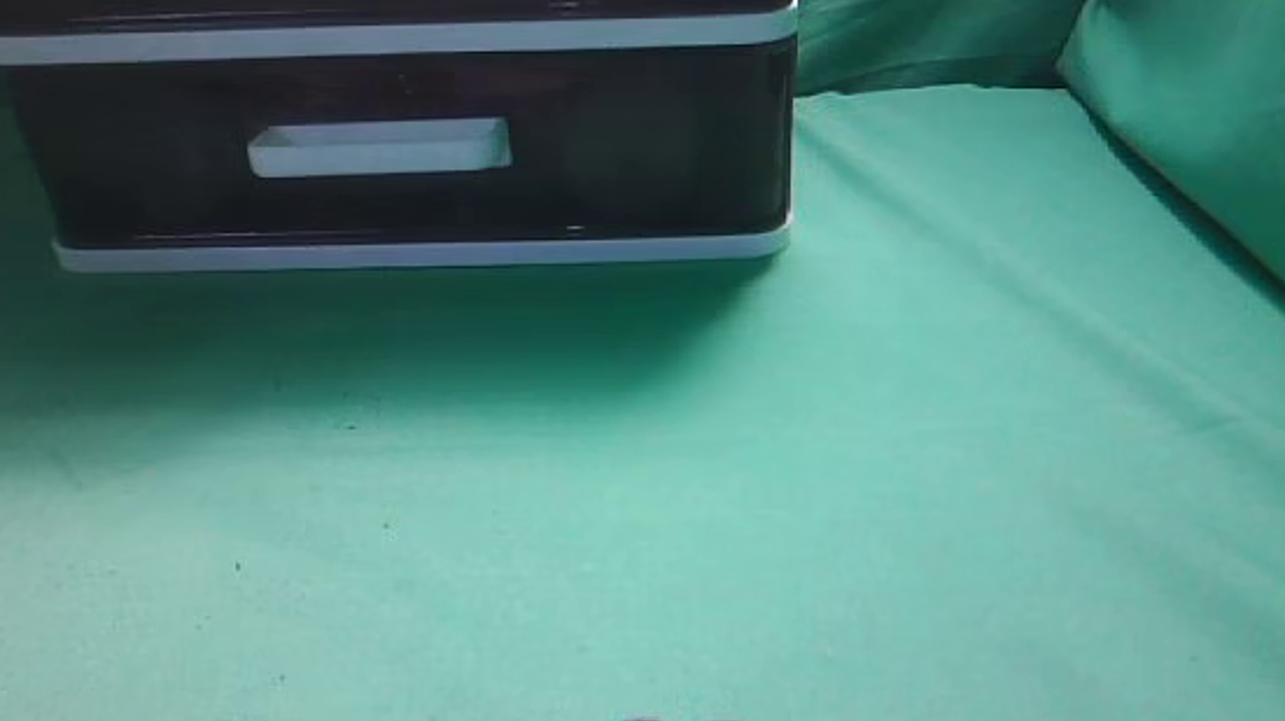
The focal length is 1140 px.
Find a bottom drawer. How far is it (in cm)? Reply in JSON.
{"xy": [399, 166], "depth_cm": 46.3}
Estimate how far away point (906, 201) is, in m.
0.55
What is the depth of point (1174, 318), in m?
0.45
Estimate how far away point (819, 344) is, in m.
0.45
